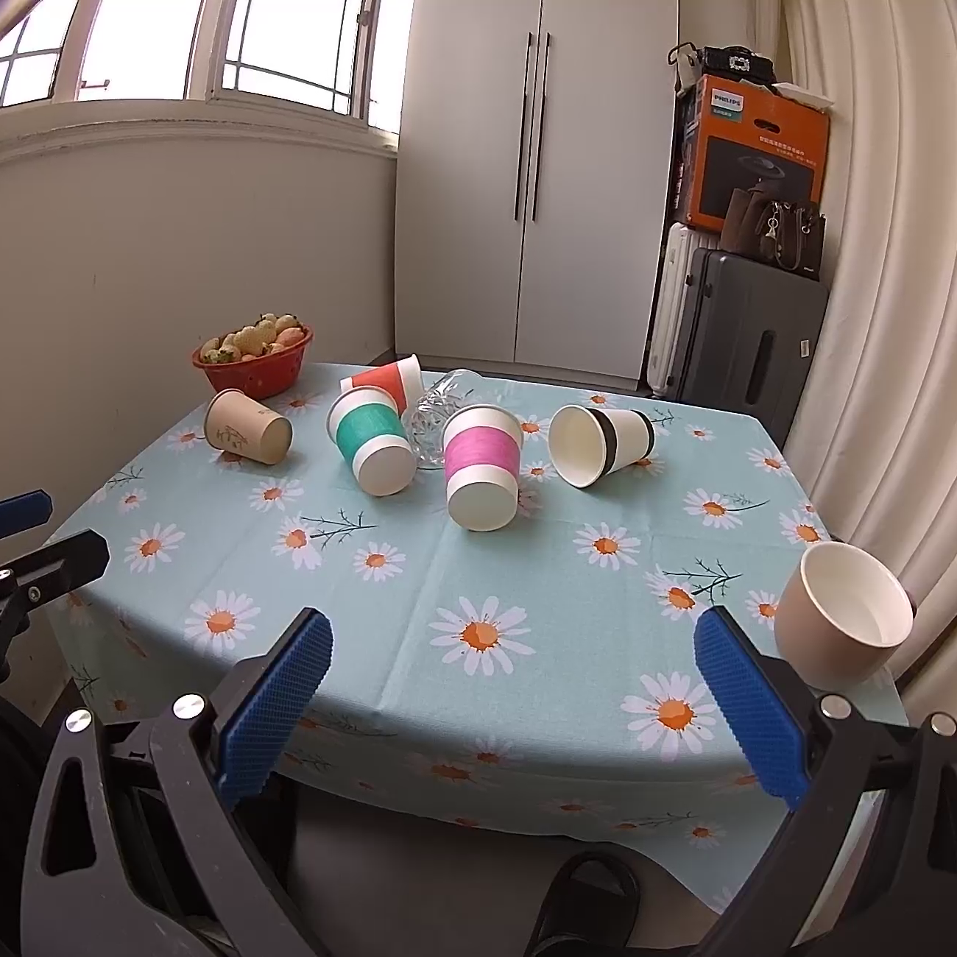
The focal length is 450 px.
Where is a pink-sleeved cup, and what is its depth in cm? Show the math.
Pixel: (480, 436)
Edge pixels: (445, 468), (518, 468)
Apparent size = 518 - 445 = 73 px
Physical size: about 5.8 cm
Depth = focal length * physical size / apparent size = 450 * 5.8 / 73 = 35.8 cm
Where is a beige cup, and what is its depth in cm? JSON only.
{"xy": [239, 423], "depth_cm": 39.7}
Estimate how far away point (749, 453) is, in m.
0.51
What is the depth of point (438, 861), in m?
0.44
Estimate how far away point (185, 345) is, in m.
0.72
